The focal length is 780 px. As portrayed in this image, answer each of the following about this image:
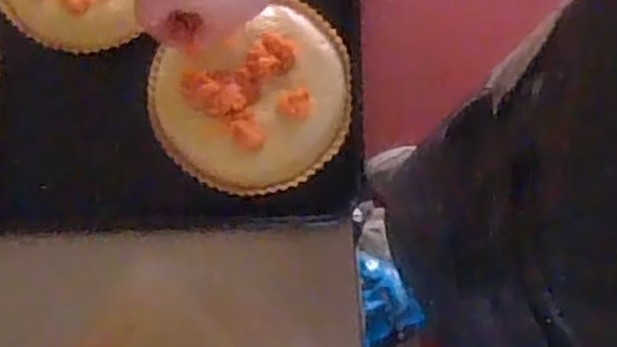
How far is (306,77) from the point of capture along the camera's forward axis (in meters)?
0.577

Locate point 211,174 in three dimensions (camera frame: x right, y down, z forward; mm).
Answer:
(-72, -1, 579)

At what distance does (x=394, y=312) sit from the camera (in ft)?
4.134

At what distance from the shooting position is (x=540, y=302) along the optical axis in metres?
0.396

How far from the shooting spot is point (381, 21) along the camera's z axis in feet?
4.701

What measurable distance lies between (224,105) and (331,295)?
0.158 m

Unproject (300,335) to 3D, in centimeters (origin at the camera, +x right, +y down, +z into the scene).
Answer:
(-0.6, 11.3, 56.5)

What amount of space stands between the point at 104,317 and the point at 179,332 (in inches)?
2.28

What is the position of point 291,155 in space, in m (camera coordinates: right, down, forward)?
(-0.013, -0.014, 0.576)

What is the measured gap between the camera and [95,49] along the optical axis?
1.952 feet

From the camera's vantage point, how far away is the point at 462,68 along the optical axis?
4.798 ft

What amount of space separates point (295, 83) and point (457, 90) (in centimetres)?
94.6

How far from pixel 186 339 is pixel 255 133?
0.155 m

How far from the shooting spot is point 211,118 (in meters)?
0.576

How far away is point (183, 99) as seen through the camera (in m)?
0.579

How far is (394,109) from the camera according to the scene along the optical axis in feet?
4.811

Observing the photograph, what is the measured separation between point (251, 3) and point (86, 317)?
0.871 ft

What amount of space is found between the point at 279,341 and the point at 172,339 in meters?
0.077
